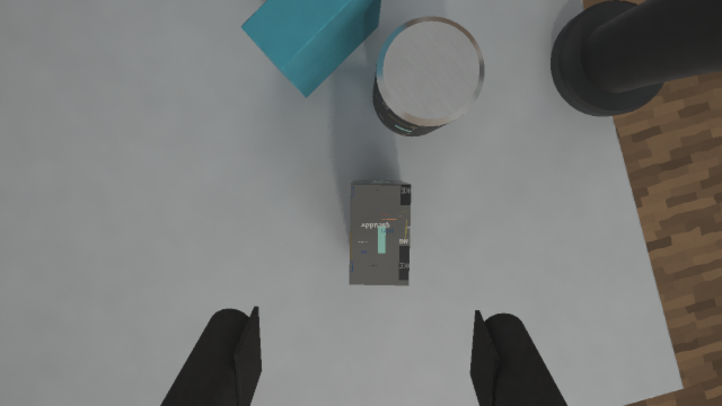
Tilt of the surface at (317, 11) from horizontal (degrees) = 0 degrees
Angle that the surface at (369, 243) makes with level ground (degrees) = 0 degrees
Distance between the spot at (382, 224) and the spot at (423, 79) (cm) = 9.7 centimeters
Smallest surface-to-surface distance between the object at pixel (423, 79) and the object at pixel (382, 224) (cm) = 3.7 centimeters
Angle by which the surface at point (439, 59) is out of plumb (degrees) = 90 degrees
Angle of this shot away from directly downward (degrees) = 4 degrees
